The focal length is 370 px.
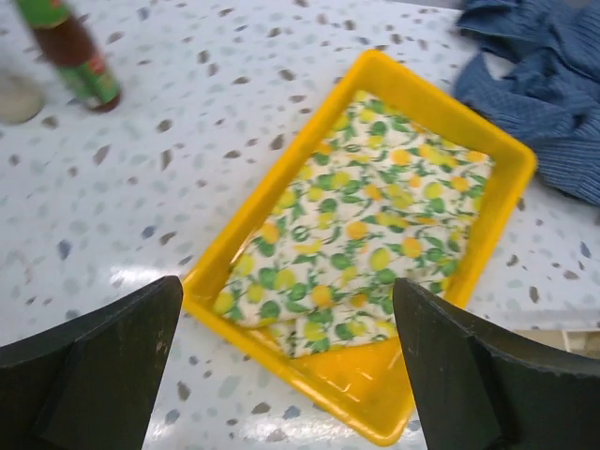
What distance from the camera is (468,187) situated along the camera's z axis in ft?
1.439

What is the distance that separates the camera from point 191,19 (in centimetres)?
49.4

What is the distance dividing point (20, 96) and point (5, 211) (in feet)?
0.425

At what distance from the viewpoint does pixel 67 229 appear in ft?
1.313

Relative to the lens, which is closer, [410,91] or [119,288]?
[119,288]

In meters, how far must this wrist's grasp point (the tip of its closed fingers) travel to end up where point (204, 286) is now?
0.229

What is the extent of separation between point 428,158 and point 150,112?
349mm

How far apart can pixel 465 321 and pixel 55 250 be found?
0.431m

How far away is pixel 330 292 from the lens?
368mm

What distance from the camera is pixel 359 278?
36.7 cm

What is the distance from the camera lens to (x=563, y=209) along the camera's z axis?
489mm

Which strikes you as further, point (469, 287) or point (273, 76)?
point (273, 76)

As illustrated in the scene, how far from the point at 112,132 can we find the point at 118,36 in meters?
0.141

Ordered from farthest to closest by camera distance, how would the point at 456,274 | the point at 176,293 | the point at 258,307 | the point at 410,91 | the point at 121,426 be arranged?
the point at 410,91 > the point at 456,274 > the point at 258,307 > the point at 176,293 > the point at 121,426

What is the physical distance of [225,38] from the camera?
0.492 m

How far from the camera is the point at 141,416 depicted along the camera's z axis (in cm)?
11.2

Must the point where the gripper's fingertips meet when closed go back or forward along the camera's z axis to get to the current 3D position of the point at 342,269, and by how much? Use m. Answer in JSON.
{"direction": "forward", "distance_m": 0.223}

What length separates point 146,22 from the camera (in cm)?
48.4

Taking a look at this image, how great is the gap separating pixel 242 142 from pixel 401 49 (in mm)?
276

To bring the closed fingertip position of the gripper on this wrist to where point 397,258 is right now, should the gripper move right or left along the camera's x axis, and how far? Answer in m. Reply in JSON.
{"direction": "right", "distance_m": 0.101}

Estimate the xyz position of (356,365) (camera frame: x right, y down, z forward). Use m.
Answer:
(0.055, 0.150, 0.398)

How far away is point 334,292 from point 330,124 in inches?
8.23

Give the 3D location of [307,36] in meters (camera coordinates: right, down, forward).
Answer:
(0.003, -0.270, 0.511)

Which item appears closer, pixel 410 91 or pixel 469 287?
pixel 469 287

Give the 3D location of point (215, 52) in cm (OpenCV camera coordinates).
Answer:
(-12.1, -23.3, 48.4)

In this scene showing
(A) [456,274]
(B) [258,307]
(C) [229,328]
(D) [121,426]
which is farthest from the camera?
(A) [456,274]

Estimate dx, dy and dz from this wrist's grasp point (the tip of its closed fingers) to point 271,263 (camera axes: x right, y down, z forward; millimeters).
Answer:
(-28, 13, 231)
